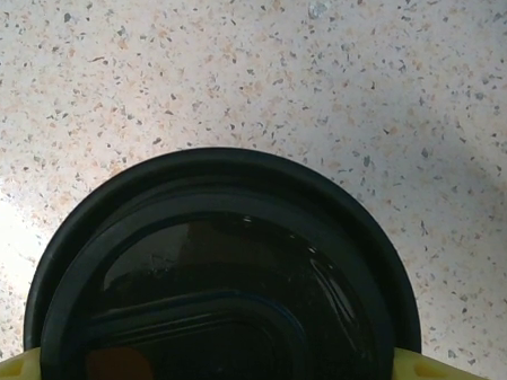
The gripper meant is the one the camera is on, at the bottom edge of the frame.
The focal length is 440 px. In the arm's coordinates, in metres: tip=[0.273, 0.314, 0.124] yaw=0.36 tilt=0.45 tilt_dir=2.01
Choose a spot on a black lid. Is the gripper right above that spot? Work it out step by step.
Black lid: pixel (225, 298)
Where the gripper would land: (221, 375)
Offset right in the picture ≈ 0.001 m
Offset up in the picture ≈ 0.019 m
Picture right, in the arm's axes = (cos(yaw), sin(yaw)) = (cos(0.36), sin(0.36)) = (0.936, 0.352)
Picture up, in the arm's axes = (-sin(yaw), cos(yaw)) = (-0.352, 0.936)
Move = offset right · picture right + offset up · picture up = 0.001 · (0.936, 0.352) + 0.019 · (-0.352, 0.936) = (-0.006, 0.018) m
New position = tip + move = (0.273, 0.314) + (-0.006, 0.018) = (0.267, 0.332) m
Distance to move = √((-0.006)² + 0.018²) = 0.019 m
Lined up (within 0.02 m)? 0.019 < 0.02, so yes
